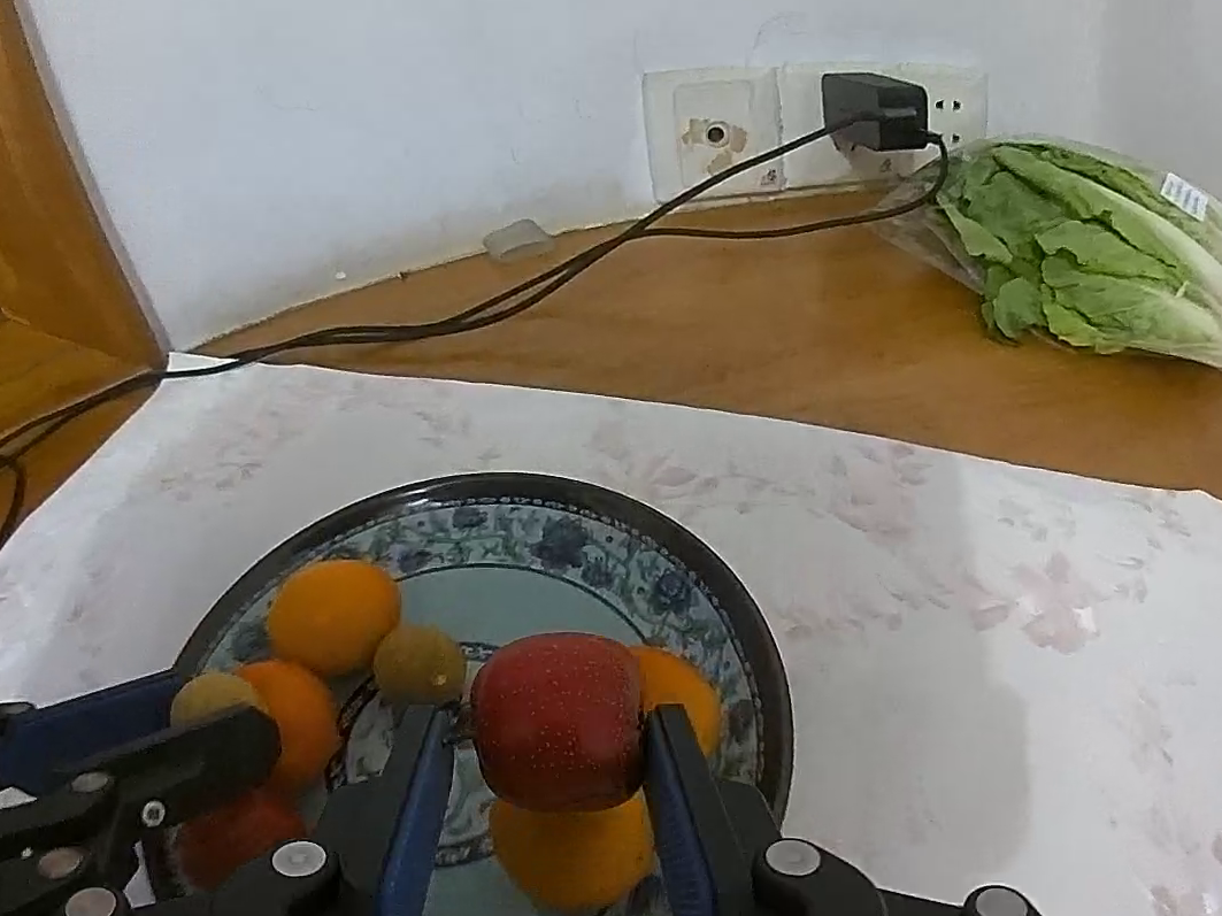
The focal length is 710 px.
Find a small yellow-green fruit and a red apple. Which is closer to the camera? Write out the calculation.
Small yellow-green fruit: at (419, 666), depth ≈ 17.8 cm
Red apple: at (559, 697), depth ≈ 11.2 cm
Comparison: 11.2 < 17.8
Closer to the camera: red apple
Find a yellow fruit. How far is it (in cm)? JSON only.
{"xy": [335, 608], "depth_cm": 18.5}
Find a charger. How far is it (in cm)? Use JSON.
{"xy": [871, 110], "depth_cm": 31.7}
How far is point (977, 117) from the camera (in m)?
0.381
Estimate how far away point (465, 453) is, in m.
0.279
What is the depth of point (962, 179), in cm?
29.0
